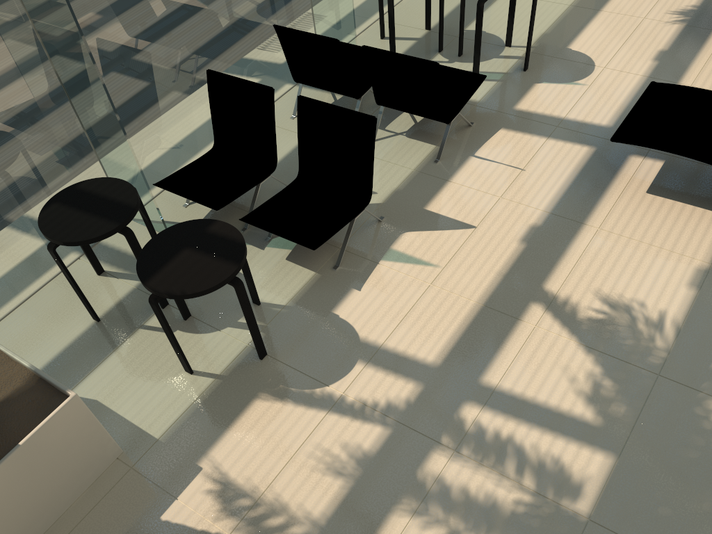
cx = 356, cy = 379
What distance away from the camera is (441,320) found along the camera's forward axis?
13.9ft

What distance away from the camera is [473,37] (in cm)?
657

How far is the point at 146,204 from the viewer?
486cm

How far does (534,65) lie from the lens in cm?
613

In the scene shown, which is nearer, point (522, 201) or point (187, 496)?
point (187, 496)

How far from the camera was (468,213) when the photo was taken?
488 cm

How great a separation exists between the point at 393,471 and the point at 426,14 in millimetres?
5512

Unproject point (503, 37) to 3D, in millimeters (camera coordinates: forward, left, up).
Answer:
(6512, -1580, 3673)

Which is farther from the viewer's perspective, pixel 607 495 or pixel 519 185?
pixel 519 185

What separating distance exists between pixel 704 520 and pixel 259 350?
2821mm

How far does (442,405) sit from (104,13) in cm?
367

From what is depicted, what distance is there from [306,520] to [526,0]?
6.65 meters

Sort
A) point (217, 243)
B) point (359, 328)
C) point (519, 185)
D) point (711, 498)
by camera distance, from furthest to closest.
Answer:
point (519, 185)
point (359, 328)
point (217, 243)
point (711, 498)

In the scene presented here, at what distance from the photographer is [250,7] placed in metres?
5.41

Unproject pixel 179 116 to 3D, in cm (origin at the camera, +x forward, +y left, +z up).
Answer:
(526, 153, 228)

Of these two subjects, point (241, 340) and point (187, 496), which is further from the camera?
point (241, 340)

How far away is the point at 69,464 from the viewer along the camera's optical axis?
3494 millimetres

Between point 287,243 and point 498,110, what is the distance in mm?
2514

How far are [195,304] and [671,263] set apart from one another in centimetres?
349

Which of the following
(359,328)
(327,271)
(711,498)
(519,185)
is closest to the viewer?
(711,498)

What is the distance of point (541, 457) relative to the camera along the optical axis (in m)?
3.55

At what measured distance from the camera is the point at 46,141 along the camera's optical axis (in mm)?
4371

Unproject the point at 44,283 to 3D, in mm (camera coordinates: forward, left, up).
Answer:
(4825, 2482, 768)
